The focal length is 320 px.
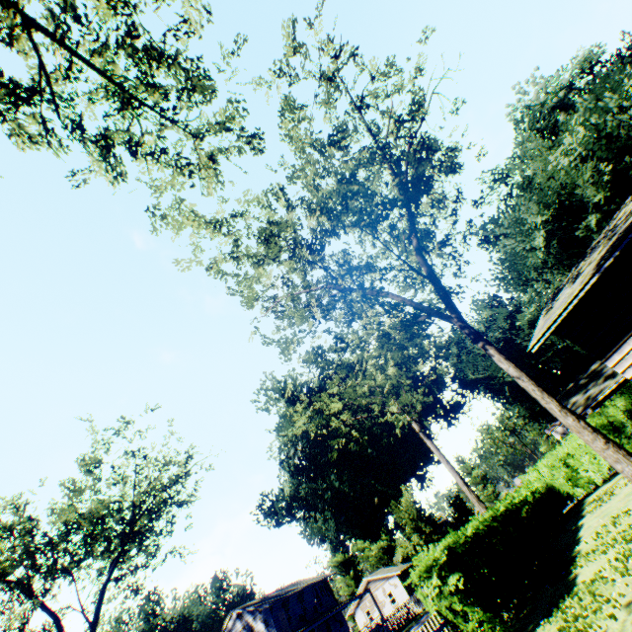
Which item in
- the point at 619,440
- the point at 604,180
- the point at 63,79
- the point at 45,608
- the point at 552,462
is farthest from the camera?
the point at 45,608

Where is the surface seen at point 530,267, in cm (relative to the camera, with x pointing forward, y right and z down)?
(2920, 1985, -452)

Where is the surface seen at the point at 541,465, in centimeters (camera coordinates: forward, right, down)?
(2180, 1556, 1032)

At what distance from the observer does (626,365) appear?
29.2 feet

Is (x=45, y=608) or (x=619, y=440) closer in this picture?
(x=619, y=440)

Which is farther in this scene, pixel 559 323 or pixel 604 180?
pixel 604 180

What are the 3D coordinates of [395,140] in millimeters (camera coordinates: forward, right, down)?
(17609, 4430, -9768)

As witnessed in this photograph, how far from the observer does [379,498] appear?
1613 inches

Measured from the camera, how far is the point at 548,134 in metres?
34.3

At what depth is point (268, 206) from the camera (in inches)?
651

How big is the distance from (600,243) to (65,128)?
52.4 feet

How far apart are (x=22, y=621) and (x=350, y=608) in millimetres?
42403

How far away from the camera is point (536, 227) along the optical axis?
28.0 m

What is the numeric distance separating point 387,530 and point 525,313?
146 feet

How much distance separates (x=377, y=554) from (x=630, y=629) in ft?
207

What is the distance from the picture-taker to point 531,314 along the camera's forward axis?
47.4m

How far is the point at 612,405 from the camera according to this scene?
63.6 ft

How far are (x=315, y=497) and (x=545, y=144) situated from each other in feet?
145

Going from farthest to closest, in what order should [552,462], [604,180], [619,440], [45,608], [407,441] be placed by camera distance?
1. [407,441]
2. [45,608]
3. [604,180]
4. [552,462]
5. [619,440]

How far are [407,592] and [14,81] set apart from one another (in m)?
63.3

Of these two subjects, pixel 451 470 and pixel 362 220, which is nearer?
pixel 362 220

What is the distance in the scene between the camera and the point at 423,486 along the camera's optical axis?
171 feet

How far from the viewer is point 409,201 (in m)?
18.8
